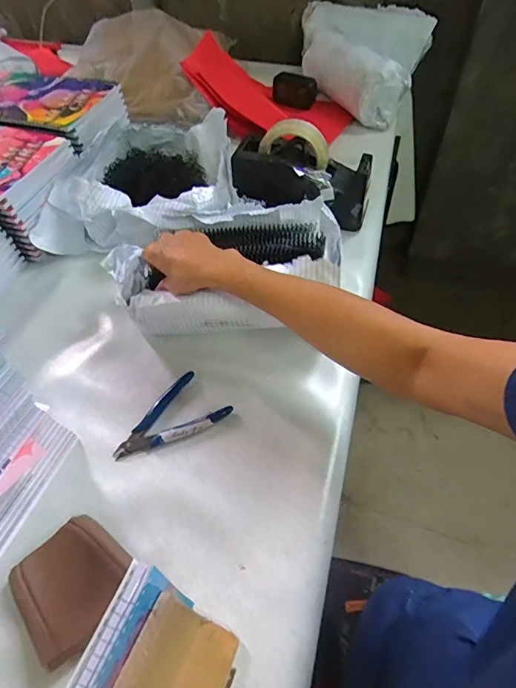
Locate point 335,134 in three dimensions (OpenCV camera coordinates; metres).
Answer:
(0.155, -0.419, 0.866)

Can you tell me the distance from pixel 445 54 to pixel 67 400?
105.5cm

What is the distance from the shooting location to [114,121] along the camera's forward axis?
67.7 cm

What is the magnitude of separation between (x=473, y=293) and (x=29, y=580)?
1.52 metres

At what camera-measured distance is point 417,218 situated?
135.6 cm

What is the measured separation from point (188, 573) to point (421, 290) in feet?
4.54

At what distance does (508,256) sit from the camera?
1.37 meters

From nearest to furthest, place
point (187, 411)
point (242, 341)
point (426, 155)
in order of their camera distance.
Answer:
1. point (187, 411)
2. point (242, 341)
3. point (426, 155)

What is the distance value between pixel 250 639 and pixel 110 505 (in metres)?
0.17

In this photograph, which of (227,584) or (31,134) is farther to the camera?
(31,134)

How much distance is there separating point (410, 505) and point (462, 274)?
0.78m

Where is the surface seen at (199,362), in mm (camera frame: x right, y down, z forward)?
(-69, 22, 515)

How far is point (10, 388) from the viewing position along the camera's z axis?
0.36 metres

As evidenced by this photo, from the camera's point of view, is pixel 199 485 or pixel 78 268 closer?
pixel 199 485

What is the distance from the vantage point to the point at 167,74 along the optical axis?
772mm

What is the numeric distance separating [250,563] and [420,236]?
1.28 metres

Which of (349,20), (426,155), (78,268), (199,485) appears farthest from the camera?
(426,155)

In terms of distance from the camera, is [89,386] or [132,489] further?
[89,386]

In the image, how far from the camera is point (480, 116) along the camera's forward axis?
1035 millimetres

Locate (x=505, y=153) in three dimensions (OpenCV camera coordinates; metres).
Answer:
(0.623, -0.479, 1.090)

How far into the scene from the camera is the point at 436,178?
1.23 meters

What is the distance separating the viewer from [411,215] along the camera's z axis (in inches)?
53.12

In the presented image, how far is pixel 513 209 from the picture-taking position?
1245 millimetres
